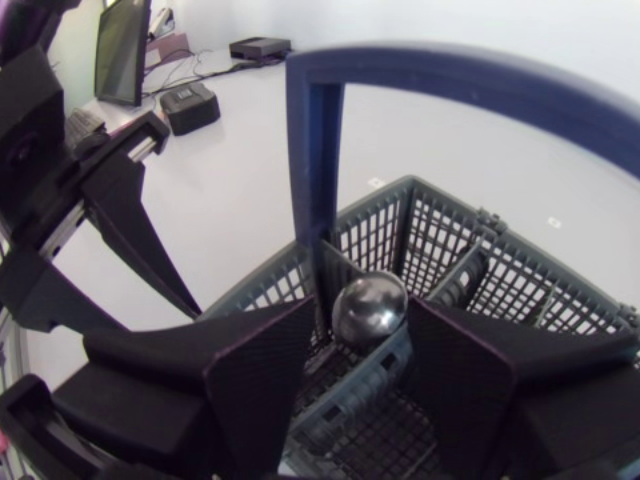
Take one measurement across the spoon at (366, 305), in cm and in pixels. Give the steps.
Actual size ~ 3.2 cm
Edge pixels: (354, 280), (383, 338)
Size in pixels = sqrt((383 - 354)**2 + (338 - 280)**2) = 65 px
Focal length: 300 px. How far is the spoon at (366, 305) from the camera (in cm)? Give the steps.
Depth = focal length * actual size / size in pixels = 300 * 3.2 / 65 = 14.8 cm
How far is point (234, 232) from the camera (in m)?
0.309
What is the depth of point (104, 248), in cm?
28.0
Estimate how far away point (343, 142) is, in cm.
44.4
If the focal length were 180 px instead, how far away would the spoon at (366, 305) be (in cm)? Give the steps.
Depth = focal length * actual size / size in pixels = 180 * 3.2 / 65 = 8.9 cm
